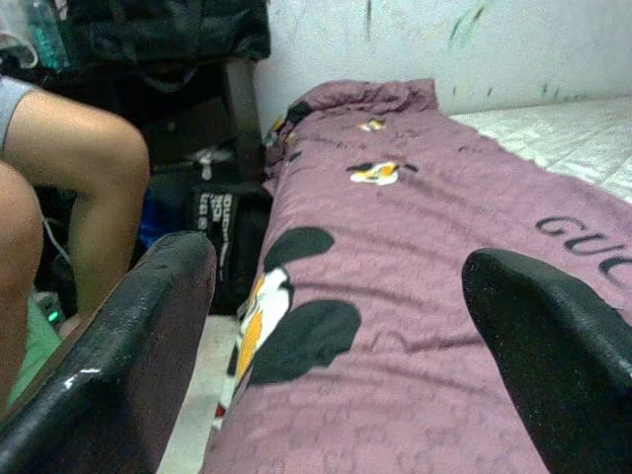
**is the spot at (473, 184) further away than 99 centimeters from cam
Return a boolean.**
false

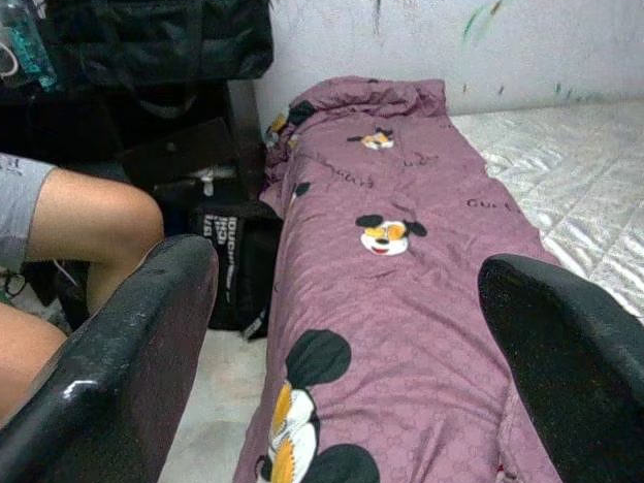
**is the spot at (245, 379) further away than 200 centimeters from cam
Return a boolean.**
false

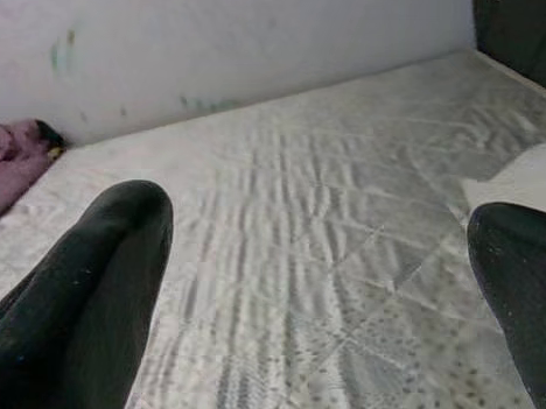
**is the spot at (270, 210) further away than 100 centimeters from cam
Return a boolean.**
false

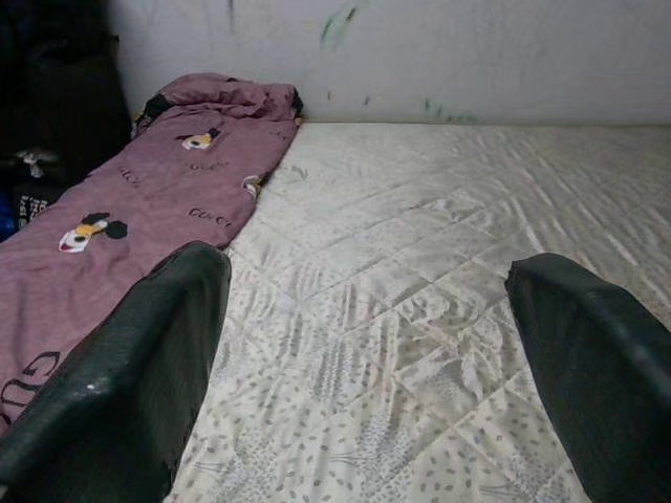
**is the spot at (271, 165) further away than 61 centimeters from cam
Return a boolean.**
true

